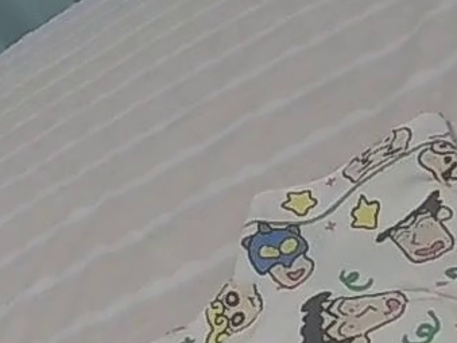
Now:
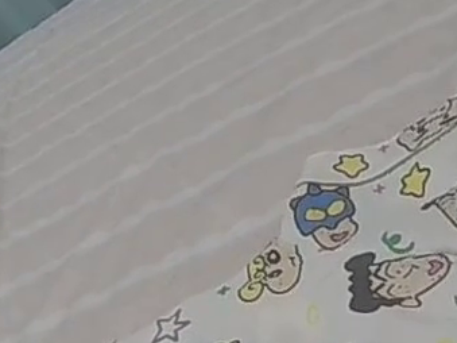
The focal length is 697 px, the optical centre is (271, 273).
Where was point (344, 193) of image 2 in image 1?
[295, 231]
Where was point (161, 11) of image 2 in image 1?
[109, 48]
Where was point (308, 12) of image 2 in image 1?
[252, 49]
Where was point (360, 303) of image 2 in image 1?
out of view
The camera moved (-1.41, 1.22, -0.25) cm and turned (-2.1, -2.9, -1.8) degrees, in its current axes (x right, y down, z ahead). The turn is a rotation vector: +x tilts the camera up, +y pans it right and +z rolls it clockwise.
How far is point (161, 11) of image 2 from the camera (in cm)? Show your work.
Match in image 1: (109, 48)
Lens distortion: too large to triangulate
Depth by eye ≈ 92.1 cm
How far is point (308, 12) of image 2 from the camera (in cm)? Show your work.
Match in image 1: (252, 49)
Lens distortion: too large to triangulate
Depth by eye ≈ 67.5 cm
